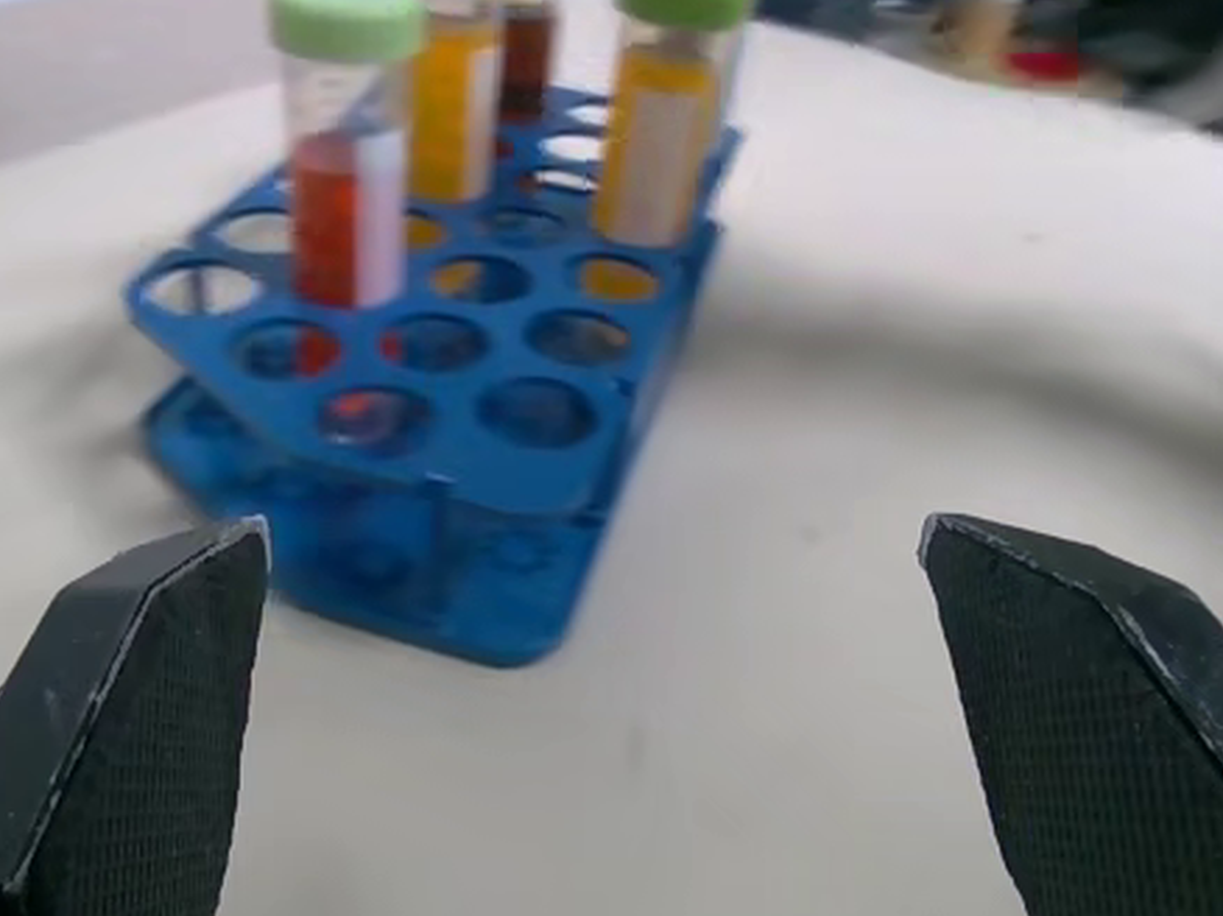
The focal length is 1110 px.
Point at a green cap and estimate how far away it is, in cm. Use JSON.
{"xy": [325, 15], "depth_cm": 23.5}
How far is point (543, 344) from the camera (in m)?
0.29
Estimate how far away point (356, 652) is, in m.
0.25
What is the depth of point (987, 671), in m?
0.09
